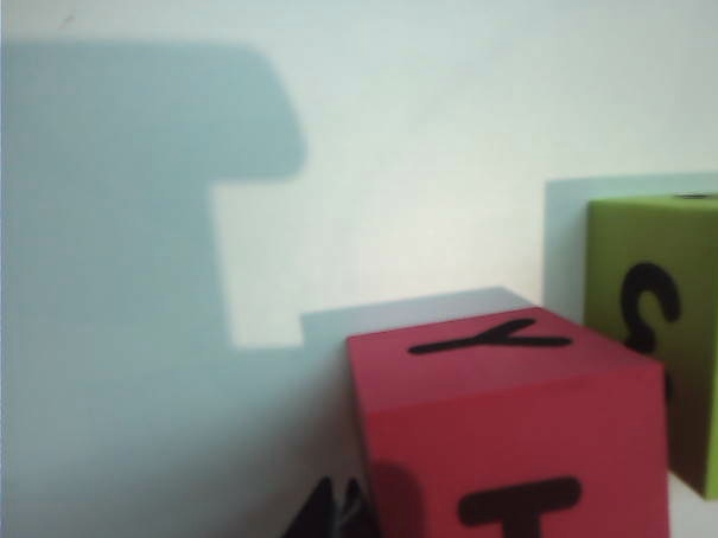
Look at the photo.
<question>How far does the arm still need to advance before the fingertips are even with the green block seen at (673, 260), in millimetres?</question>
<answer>~29 mm</answer>
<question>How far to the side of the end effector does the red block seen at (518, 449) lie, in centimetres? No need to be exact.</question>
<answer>right 3 cm</answer>
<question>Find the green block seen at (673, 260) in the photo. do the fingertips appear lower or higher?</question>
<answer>lower</answer>
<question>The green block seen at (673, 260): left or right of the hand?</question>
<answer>right</answer>
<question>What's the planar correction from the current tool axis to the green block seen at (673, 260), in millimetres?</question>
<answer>right 63 mm; up 33 mm</answer>
